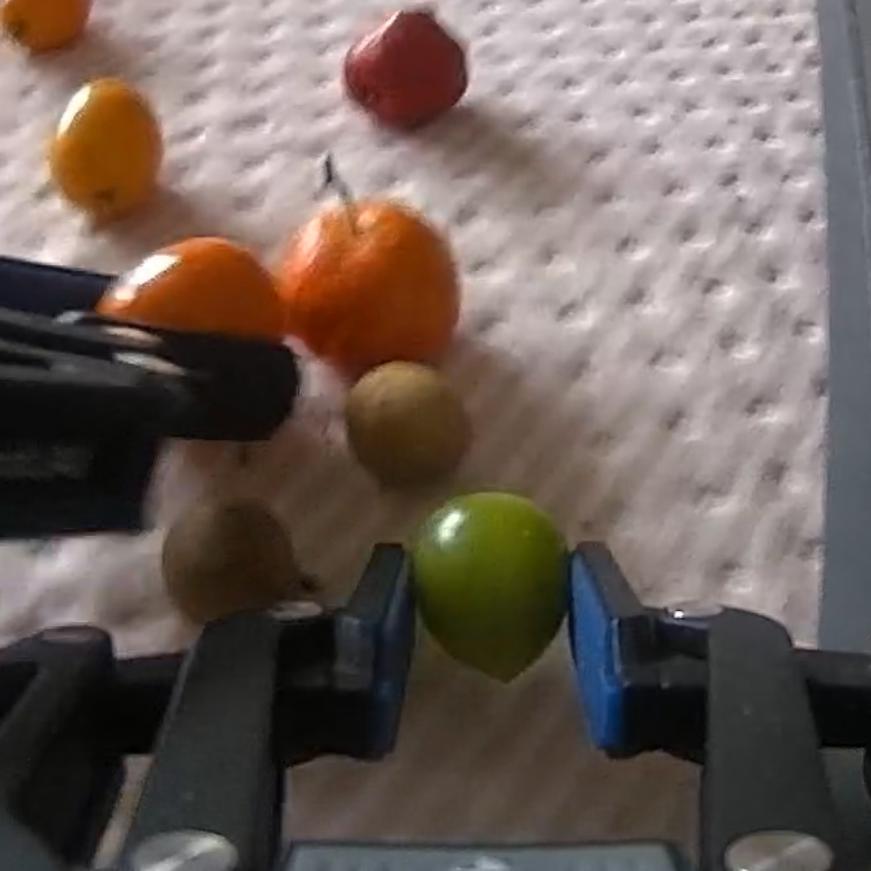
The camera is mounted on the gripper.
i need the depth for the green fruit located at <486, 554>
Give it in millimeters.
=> 135 millimeters
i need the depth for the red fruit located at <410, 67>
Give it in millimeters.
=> 279 millimeters
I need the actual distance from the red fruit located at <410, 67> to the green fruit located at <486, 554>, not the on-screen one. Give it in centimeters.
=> 17.7 centimeters
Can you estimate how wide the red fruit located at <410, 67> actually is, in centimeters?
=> 3.2 centimeters
